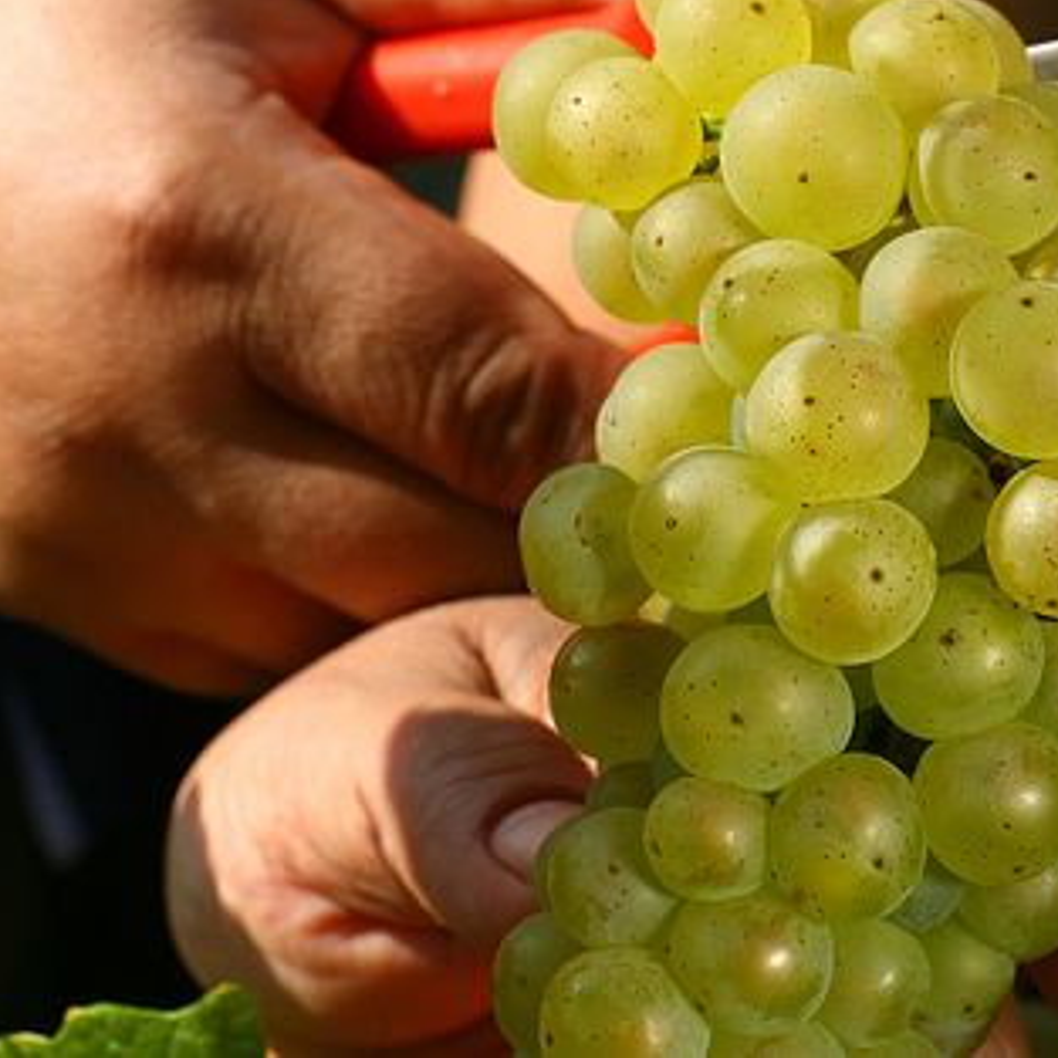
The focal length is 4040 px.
Wider than 30 millimetres? I mean the green grape at (752, 708). Return a boolean.
False
At what distance from the camera does the single grape at (1036, 370) appear?
302 millimetres
